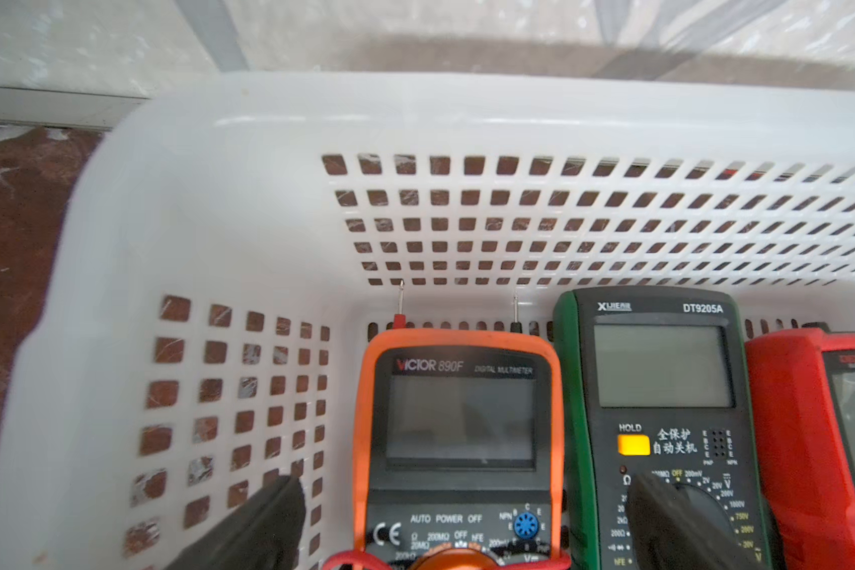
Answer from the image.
[request] Would swinging the camera right bring the white basket @ column 213, row 215 closer to the middle of the image?
[reply] No.
[request] Which side edge of the frame is the dark green multimeter @ column 649, row 345 closest to: left or right?
[reply] Right.
[request] If the image is turned a quarter turn clockwise, does the orange-and-black multimeter @ column 458, row 437 end up lower or higher than the dark green multimeter @ column 649, row 345?
[reply] Higher.
[request] If you convert top-origin pixel y to y-up coordinates using y' = height - y, which has the larger y', the orange-and-black multimeter @ column 458, row 437 or the dark green multimeter @ column 649, row 345?
[reply] The dark green multimeter.
